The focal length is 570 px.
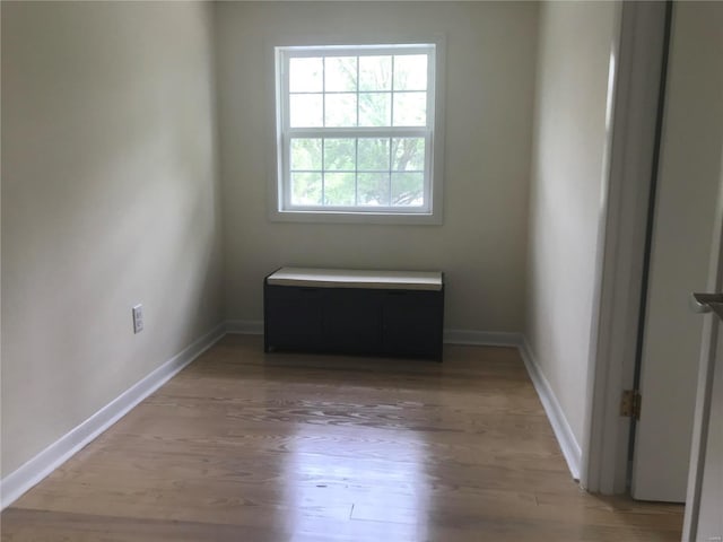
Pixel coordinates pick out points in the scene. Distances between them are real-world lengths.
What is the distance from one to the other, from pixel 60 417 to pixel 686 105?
241 cm

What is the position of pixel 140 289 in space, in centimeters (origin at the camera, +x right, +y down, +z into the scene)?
(-108, 9, 276)

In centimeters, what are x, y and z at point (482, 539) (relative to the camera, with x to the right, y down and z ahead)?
(37, 82, 174)

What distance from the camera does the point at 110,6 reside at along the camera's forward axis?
238 cm

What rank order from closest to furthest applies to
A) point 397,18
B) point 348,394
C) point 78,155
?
point 78,155, point 348,394, point 397,18

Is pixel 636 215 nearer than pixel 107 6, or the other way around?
pixel 636 215

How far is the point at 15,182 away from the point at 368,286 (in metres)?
1.93

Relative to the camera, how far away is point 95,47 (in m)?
2.30

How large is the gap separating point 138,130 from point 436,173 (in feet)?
5.83

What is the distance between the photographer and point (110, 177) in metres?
2.45

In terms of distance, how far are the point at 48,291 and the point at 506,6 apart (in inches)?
114

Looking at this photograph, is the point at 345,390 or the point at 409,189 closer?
the point at 345,390

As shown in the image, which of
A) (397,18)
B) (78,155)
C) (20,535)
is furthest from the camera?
(397,18)

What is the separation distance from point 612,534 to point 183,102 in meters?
2.86

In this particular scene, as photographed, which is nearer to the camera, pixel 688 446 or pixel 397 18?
pixel 688 446

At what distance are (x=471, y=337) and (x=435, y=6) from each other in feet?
6.82

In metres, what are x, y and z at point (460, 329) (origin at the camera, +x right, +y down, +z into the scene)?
(0.66, 0.39, 3.75)

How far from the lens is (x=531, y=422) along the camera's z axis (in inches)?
100

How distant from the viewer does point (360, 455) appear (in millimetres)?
2240

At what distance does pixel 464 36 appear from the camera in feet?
11.2

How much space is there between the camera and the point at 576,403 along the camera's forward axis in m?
2.20

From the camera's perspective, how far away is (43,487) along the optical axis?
2.00 metres

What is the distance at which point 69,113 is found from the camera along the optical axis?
7.06 ft
